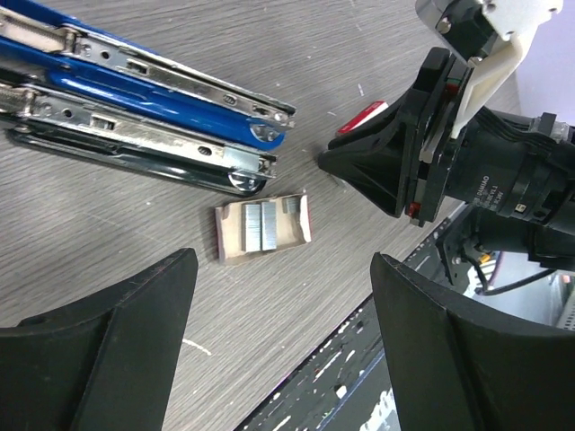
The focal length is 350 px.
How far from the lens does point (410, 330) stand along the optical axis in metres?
0.101

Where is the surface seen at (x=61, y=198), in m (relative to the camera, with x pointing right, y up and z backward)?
(-0.121, 0.010, -0.187)

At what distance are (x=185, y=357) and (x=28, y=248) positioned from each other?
0.114 meters

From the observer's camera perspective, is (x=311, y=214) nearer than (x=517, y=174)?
No

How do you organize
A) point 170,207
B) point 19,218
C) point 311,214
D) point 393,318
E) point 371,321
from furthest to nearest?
point 371,321 → point 311,214 → point 170,207 → point 19,218 → point 393,318

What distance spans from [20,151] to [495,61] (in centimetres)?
22.8

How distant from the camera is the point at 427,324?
0.090m

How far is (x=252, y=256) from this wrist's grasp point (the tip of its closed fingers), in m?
0.111

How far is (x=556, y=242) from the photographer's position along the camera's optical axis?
378 mm

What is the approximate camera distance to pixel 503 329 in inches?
2.68

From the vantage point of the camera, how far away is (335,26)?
0.314 metres

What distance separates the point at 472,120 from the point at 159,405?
20.1 cm

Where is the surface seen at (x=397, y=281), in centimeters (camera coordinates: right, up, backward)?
(3.5, -2.1, -11.3)

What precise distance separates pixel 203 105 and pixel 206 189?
2.18 inches

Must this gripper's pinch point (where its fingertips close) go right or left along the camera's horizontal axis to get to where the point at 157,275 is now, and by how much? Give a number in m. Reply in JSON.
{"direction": "left", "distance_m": 0.038}

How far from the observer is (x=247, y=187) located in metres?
0.247

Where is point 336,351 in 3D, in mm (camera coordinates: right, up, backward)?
(45, -123, -321)

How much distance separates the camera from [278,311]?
0.279 meters

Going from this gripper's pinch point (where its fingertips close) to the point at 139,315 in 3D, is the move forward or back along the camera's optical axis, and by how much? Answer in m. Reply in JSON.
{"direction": "back", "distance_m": 0.058}

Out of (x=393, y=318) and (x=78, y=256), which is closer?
(x=393, y=318)

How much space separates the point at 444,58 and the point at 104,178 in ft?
0.669

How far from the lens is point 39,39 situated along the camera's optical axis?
6.37 inches

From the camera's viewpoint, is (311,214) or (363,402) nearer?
(311,214)

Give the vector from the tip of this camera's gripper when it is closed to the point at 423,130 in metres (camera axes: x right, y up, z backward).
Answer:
(0.072, 0.061, -0.031)

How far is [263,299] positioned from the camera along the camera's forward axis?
0.270m

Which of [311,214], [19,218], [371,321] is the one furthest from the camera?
[371,321]

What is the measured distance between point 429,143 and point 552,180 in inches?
2.69
